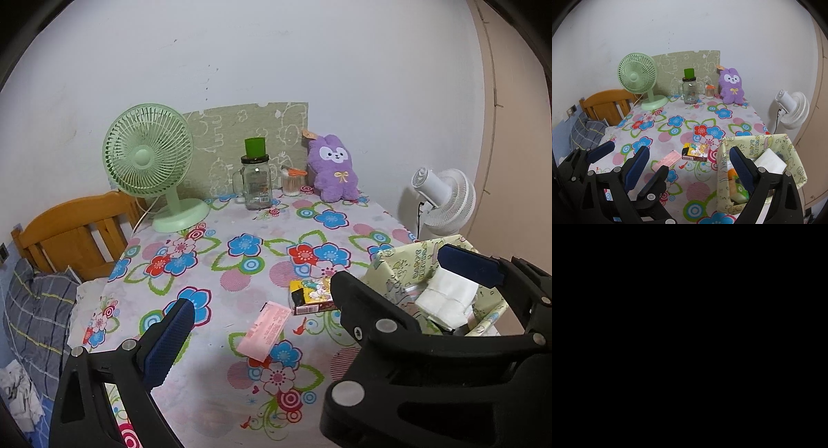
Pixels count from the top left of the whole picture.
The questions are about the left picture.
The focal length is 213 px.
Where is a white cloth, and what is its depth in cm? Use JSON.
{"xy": [445, 300], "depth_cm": 20.1}
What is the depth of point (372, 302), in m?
0.073
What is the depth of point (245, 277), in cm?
35.6
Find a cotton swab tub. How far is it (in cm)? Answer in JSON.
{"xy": [291, 183], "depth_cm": 60.1}
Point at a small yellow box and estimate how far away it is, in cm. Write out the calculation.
Position in the image: (310, 296)
Edges: (310, 279), (314, 313)
Size in the image = √((314 − 310)² + (313 − 279)²) = 34 px
Physical size ≈ 4.9 cm
Depth = focal length × physical size / size in the image = 213 × 4.9 / 34 = 30.7 cm
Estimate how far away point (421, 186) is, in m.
0.617
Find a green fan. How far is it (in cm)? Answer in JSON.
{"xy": [150, 162], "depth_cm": 35.1}
